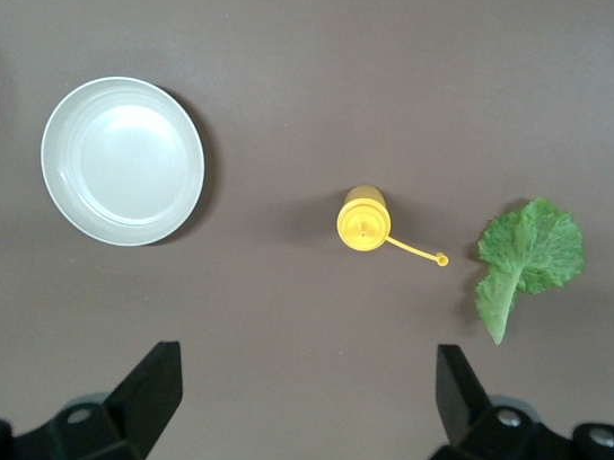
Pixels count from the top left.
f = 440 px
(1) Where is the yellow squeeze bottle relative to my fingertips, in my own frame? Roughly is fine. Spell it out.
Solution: right by three centimetres, up by one centimetre, forward by twenty-one centimetres
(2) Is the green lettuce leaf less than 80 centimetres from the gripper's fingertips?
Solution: yes
